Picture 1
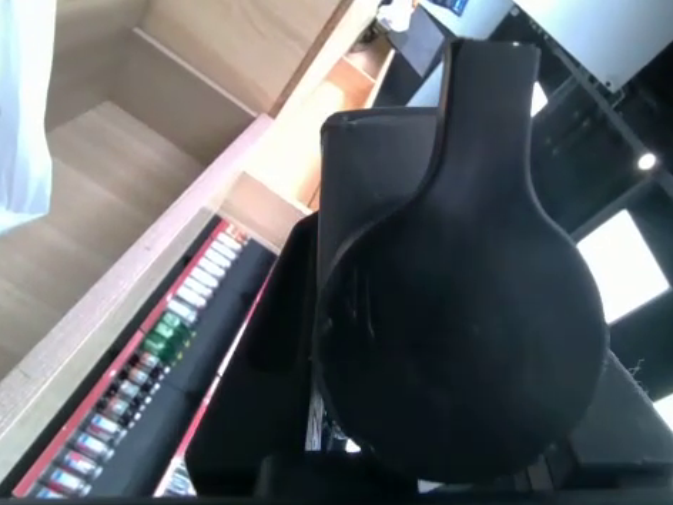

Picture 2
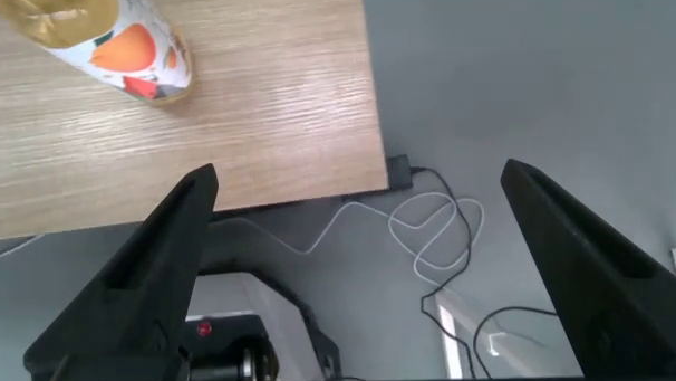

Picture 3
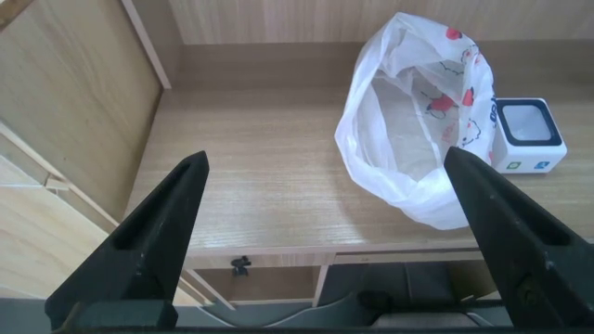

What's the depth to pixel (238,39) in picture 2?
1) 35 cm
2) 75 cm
1
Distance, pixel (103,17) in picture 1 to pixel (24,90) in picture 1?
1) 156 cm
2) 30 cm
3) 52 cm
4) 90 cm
2
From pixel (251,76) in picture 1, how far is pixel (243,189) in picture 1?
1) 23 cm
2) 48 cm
1
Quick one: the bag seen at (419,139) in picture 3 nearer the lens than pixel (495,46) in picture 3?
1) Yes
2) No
1
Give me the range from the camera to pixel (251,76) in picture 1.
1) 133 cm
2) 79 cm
2
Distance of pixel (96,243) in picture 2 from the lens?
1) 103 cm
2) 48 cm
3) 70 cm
1
